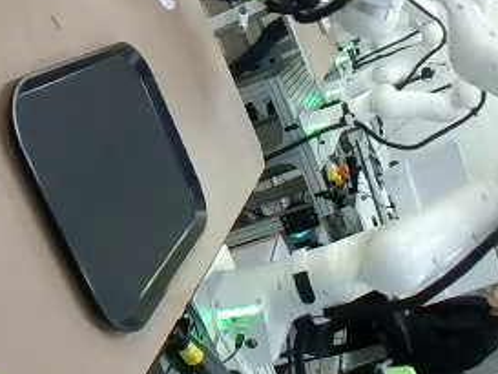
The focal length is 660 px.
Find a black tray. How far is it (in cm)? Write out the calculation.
Pixel: (92, 126)
Edge pixels: (63, 66), (163, 293)
Span in pixels = √((163 - 63)² + (293 - 66)²) = 248 px
Real span ≈ 25.8 cm
Distance = focal length · real span / span in pixels = 660 · 25.8 / 248 = 68.7 cm
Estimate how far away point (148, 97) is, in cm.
83.3
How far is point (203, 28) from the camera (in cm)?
116.4
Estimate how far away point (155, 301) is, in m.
0.661
